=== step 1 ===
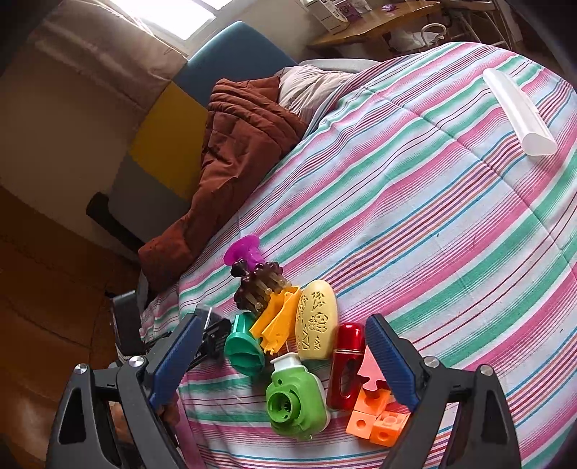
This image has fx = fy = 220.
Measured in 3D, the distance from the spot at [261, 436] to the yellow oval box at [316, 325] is 15 cm.
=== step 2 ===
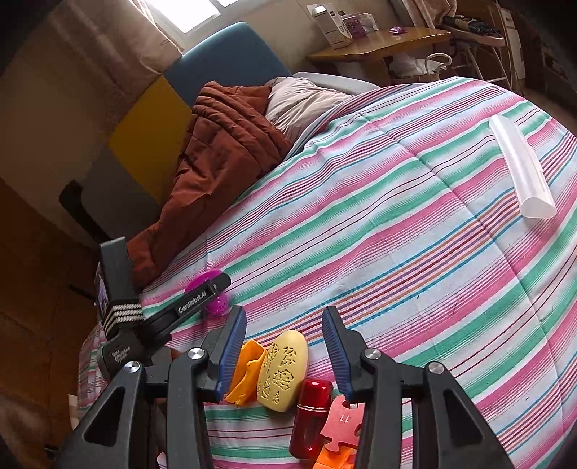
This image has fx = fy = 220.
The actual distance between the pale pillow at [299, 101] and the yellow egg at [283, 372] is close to 49 cm.
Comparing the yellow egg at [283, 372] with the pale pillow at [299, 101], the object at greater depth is the pale pillow.
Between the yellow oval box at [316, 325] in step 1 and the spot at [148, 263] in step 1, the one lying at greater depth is the spot at [148, 263] in step 1.
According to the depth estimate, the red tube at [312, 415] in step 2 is 13 cm from the camera.
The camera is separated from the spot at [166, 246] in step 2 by 36 cm.
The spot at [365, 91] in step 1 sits 29 cm from the camera.
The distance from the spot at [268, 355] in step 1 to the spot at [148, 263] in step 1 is 35 cm.
